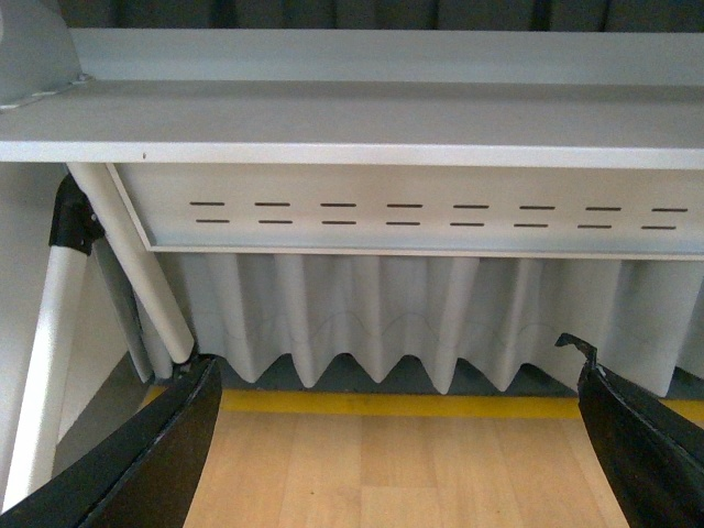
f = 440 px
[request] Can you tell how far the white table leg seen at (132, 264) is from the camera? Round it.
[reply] approximately 60 cm
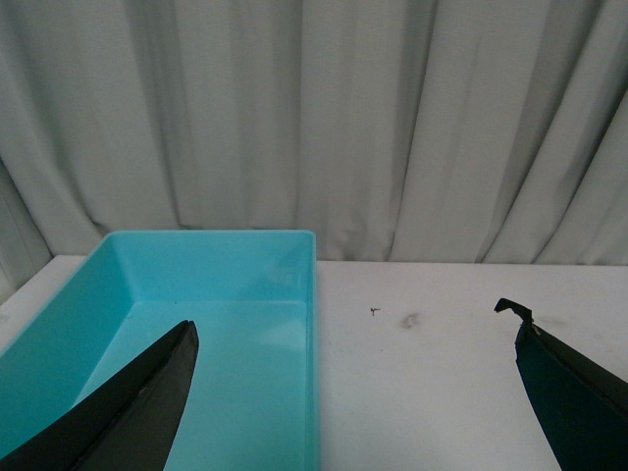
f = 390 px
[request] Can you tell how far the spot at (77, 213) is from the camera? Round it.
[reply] approximately 53 cm
